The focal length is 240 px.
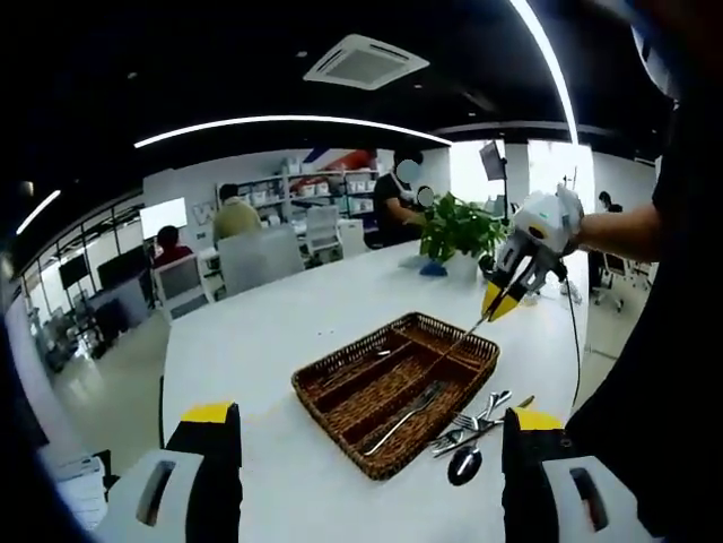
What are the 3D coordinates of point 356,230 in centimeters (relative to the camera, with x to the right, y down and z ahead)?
(-23.9, -83.2, 310.7)

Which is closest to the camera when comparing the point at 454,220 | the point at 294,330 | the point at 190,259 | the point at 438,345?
the point at 438,345

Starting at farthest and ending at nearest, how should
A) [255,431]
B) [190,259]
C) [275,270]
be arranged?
1. [190,259]
2. [275,270]
3. [255,431]

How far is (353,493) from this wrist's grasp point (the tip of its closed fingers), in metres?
0.26

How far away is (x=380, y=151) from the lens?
205.09 inches

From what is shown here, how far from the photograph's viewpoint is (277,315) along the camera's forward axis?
758 millimetres

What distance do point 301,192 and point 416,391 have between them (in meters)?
4.88

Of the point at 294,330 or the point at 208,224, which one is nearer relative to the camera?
the point at 294,330

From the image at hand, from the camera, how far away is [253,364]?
0.52m

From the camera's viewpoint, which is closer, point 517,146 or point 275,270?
point 275,270

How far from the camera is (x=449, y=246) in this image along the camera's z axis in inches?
32.74

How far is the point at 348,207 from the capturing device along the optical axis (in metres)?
4.16

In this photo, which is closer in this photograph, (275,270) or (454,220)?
(454,220)

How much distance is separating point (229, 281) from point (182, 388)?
0.78m

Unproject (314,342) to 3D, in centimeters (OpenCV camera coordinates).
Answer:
(-15.6, 13.0, 60.3)

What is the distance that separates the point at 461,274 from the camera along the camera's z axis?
0.90 m

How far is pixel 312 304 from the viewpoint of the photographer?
811 millimetres

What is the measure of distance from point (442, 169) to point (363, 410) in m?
6.20

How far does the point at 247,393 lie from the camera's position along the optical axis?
427 millimetres

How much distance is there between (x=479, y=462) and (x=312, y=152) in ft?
18.35

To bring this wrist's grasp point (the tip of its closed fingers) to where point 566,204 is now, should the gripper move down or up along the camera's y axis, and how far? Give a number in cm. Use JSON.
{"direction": "up", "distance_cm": 15.0}

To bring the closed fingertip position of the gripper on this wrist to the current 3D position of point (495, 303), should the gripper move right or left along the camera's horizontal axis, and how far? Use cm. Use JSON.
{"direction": "right", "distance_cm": 16.8}

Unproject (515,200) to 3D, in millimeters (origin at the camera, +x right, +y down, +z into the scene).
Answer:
(3215, -2082, 4434)

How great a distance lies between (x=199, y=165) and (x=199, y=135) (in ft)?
2.21

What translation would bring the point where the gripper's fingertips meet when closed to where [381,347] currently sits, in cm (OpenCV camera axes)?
(1.9, 7.8, 42.0)

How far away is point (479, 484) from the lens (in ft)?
0.77

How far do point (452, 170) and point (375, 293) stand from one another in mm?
5627
